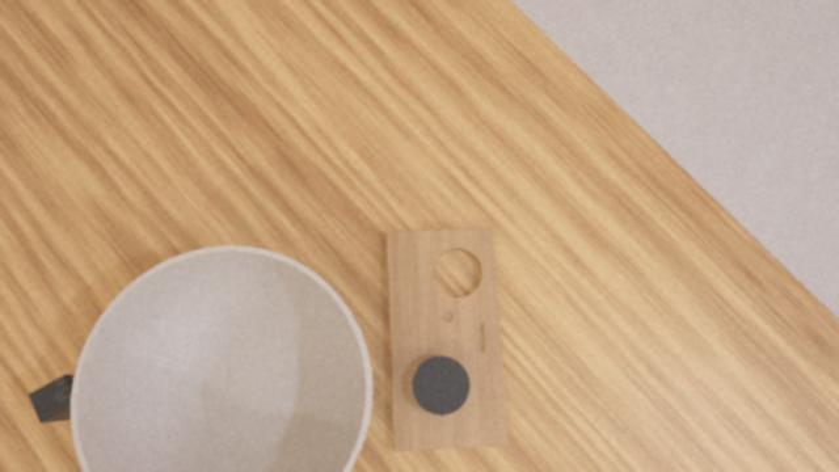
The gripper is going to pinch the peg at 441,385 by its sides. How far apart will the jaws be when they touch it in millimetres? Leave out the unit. 36
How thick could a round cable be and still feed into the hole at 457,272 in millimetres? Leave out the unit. 34
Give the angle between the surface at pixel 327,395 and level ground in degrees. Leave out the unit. 36
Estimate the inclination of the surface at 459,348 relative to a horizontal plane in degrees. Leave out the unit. 0
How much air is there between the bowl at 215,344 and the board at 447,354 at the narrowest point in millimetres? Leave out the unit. 30
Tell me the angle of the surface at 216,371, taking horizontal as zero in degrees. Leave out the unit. 0
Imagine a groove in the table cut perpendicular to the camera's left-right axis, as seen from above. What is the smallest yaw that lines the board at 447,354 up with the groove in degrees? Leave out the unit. 4
